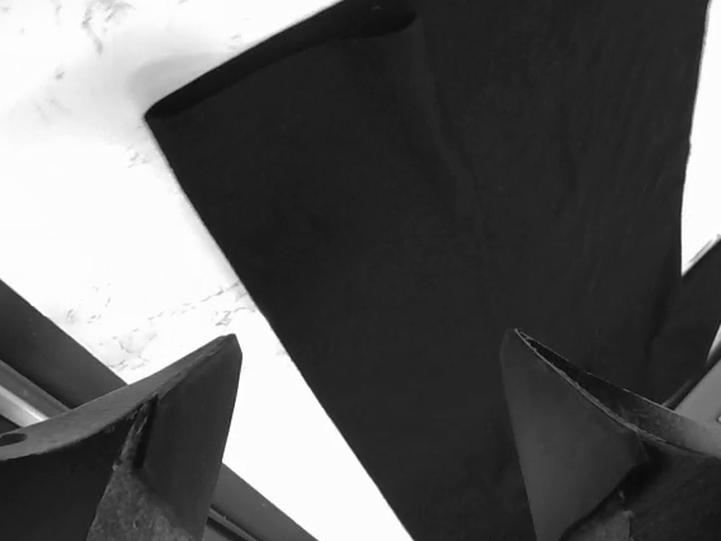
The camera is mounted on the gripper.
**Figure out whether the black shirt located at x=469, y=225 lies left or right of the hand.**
Right

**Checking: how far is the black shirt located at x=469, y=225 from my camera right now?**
33 cm

